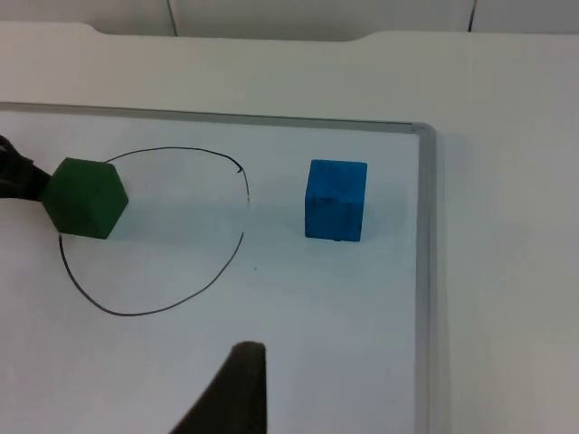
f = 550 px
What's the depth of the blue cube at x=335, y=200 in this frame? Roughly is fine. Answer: Approx. 0.44 m.
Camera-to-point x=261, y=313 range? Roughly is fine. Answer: Approx. 0.44 m.
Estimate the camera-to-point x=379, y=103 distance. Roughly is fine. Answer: Approx. 0.61 m.
